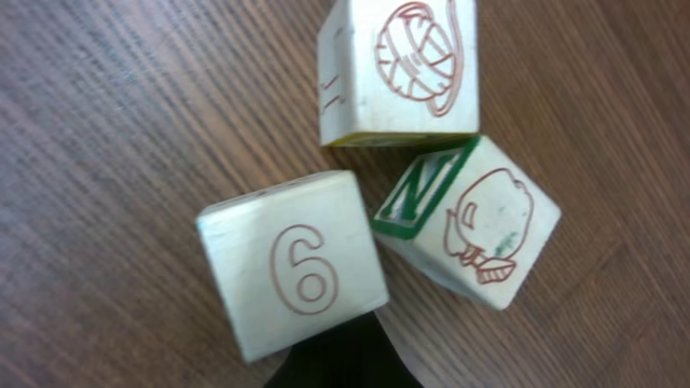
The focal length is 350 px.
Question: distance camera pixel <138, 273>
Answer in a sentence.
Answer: The camera is 0.084 meters from pixel <138, 273>.

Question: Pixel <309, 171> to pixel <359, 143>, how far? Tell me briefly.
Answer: Straight line: 0.016 meters.

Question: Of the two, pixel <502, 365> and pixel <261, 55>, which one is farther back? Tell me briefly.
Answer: Looks like pixel <502, 365>.

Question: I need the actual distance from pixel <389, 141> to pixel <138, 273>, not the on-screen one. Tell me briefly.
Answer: ~0.069 meters

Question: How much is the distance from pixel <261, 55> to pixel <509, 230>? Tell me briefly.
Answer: About 0.075 meters.

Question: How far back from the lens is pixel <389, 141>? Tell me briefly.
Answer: Estimated at 0.088 meters.

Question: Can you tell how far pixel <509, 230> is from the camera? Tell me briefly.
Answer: Somewhere near 0.080 meters.

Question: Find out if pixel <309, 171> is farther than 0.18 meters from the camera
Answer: Nope

